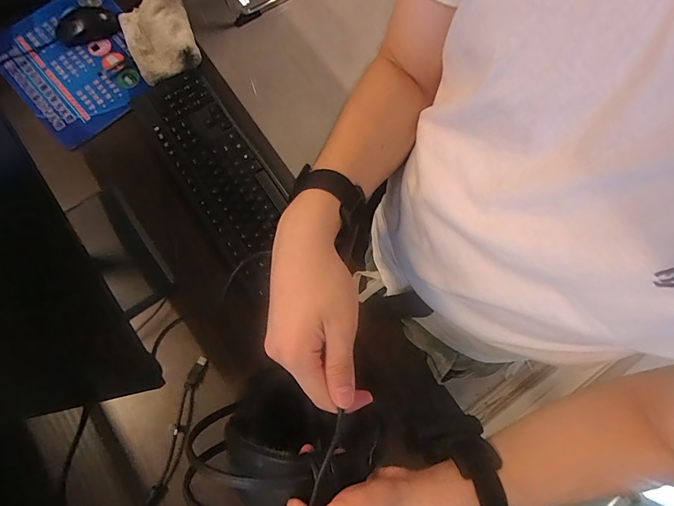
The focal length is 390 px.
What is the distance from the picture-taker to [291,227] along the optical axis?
296 millimetres

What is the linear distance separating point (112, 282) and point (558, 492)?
62.1cm

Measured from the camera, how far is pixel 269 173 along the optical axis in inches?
26.62

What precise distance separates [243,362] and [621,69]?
1.775ft

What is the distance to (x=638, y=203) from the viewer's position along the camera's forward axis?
17.7cm

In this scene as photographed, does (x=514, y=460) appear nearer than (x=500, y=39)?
No

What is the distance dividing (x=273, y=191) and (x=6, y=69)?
54.2 centimetres

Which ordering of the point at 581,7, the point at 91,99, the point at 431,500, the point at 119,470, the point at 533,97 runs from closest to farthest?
1. the point at 581,7
2. the point at 533,97
3. the point at 431,500
4. the point at 119,470
5. the point at 91,99

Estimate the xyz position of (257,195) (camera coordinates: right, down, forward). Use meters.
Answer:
(-0.134, -0.098, 0.657)

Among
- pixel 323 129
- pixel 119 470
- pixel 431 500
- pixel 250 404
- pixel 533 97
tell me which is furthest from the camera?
pixel 323 129

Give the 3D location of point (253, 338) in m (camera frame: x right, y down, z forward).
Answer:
(-0.127, 0.130, 0.593)

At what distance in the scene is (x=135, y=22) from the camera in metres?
0.707

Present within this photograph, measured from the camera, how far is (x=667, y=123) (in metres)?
0.159

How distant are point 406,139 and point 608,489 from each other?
0.321 metres

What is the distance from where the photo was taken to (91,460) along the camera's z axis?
56.6 cm

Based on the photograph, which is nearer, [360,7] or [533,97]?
[533,97]

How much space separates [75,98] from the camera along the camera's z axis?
2.331 ft

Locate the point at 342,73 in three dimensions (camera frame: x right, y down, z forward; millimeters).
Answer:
(25, -790, 1714)

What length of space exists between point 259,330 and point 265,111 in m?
1.195

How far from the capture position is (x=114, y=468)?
0.567m

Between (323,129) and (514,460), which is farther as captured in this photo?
(323,129)

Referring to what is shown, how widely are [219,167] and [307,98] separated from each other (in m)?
1.111

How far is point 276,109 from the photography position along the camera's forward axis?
5.229 ft
